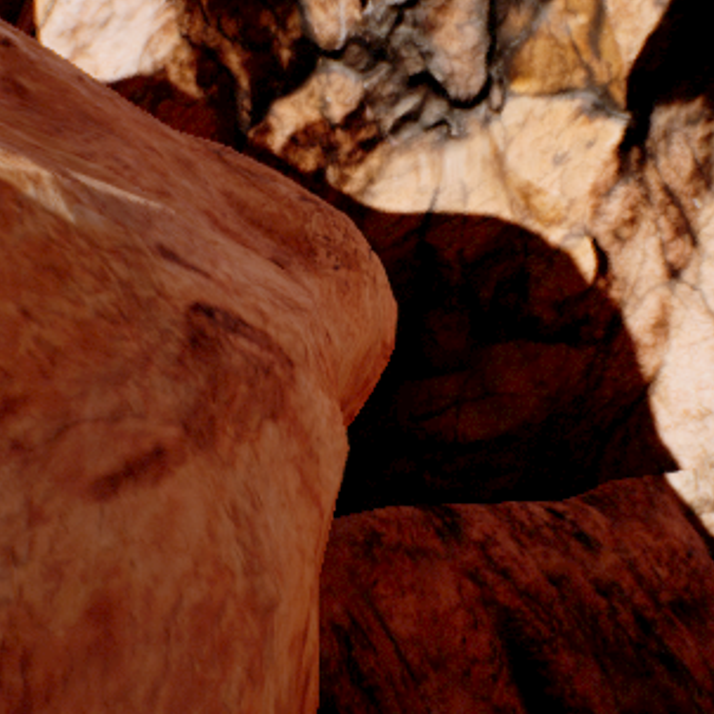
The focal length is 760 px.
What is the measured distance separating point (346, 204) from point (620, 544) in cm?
965

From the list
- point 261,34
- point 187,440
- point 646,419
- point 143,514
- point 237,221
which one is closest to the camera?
point 143,514

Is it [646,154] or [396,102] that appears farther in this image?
[396,102]

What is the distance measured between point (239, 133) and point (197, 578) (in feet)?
47.6

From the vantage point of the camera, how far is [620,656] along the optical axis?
30.8 feet

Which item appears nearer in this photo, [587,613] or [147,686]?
[147,686]

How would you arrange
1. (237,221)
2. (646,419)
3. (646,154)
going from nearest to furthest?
(237,221) → (646,419) → (646,154)

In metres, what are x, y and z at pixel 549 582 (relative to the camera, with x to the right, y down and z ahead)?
(2.50, 2.90, 9.85)

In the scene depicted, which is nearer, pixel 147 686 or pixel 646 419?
pixel 147 686

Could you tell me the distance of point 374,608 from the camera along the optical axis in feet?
30.8

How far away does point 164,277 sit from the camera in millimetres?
3303

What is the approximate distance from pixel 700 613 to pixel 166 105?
12565mm

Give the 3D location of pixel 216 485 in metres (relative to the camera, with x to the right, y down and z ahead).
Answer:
(-0.51, 0.47, 2.81)

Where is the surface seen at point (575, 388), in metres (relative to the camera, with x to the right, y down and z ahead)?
(4.00, 0.56, 13.77)

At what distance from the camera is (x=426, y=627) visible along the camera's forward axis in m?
9.06

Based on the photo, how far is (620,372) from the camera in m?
13.8

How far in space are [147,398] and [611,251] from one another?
12990 mm

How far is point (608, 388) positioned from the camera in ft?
45.1

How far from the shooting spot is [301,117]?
16815 mm

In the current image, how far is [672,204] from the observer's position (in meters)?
14.9

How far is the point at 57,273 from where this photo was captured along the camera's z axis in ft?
8.76

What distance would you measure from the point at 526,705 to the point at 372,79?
1378 cm

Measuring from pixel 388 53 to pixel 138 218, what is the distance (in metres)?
15.3
